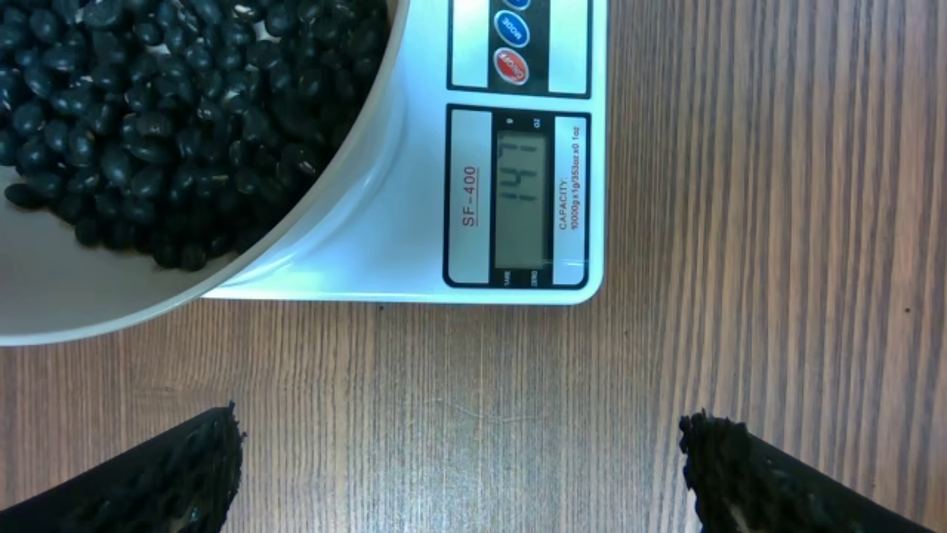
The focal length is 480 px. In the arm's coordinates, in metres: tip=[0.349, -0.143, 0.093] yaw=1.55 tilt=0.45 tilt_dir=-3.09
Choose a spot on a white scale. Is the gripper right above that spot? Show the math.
White scale: pixel (475, 230)
Spot straight below the gripper: (481, 348)
Error right in the picture: about -0.002 m
Error up in the picture: about 0.047 m
Picture right, in the arm's axes = (cos(yaw), sin(yaw)) = (cos(1.55), sin(1.55)) = (0.021, 1.000)
Picture up, in the arm's axes = (-sin(yaw), cos(yaw)) = (-1.000, 0.021)
Move = error right * picture right + error up * picture up = -0.002 * (0.021, 1.000) + 0.047 * (-1.000, 0.021) = (-0.047, -0.001) m
New position = tip + move = (0.349, -0.143) + (-0.047, -0.001) = (0.302, -0.144) m
Distance to move = sqrt((-0.047)^2 + (-0.001)^2) = 0.047 m
Lined up (within 0.02 m)? 0.047 >= 0.02, so no
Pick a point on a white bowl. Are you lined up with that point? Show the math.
White bowl: pixel (77, 290)
Spot straight below the gripper: (481, 348)
Error right in the picture: about -0.107 m
Error up in the picture: about 0.027 m
Picture right, in the arm's axes = (cos(yaw), sin(yaw)) = (cos(1.55), sin(1.55)) = (0.021, 1.000)
Picture up, in the arm's axes = (-sin(yaw), cos(yaw)) = (-1.000, 0.021)
Move = error right * picture right + error up * picture up = -0.107 * (0.021, 1.000) + 0.027 * (-1.000, 0.021) = (-0.029, -0.106) m
New position = tip + move = (0.349, -0.143) + (-0.029, -0.106) = (0.320, -0.249) m
Distance to move = sqrt((-0.029)^2 + (-0.106)^2) = 0.110 m
Lined up (within 0.02 m)? 0.110 >= 0.02, so no
